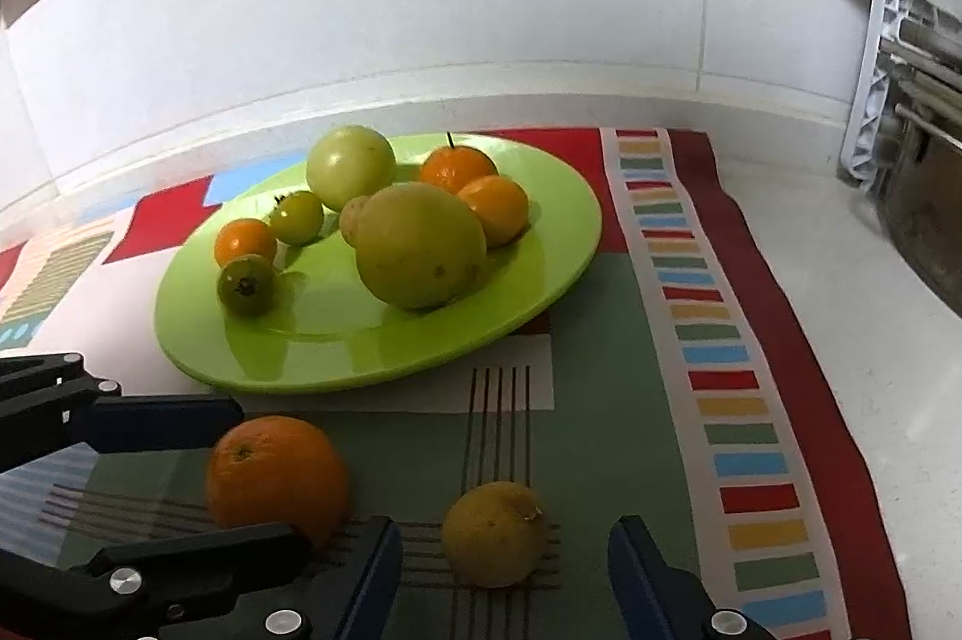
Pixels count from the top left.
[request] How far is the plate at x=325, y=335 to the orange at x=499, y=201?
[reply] 9.3 cm
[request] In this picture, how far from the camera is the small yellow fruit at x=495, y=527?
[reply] 11.4 cm
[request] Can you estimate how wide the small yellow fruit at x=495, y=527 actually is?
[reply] 2.6 cm
